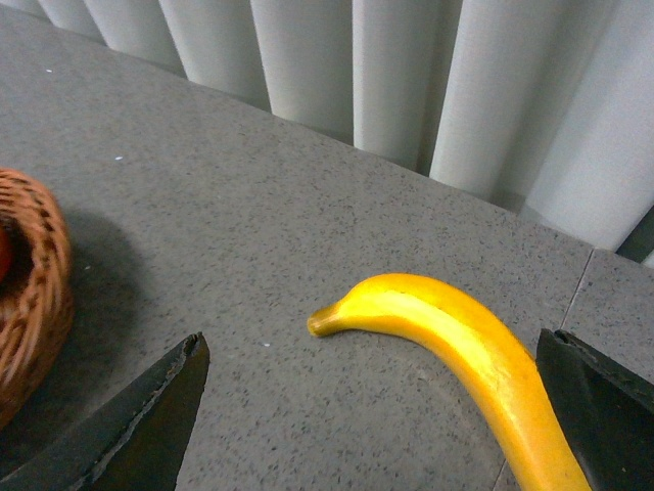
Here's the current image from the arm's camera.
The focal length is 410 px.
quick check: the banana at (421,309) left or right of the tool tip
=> right
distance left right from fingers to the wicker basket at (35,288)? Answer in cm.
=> left 17.0 centimetres
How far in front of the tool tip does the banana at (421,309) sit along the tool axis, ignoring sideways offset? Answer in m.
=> 0.111 metres
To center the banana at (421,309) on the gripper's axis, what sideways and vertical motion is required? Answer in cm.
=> right 4.6 centimetres, then down 7.8 centimetres
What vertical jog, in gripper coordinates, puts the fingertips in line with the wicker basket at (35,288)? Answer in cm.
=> down 6.1 centimetres
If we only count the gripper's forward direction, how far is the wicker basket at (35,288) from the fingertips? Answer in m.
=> 0.106 metres
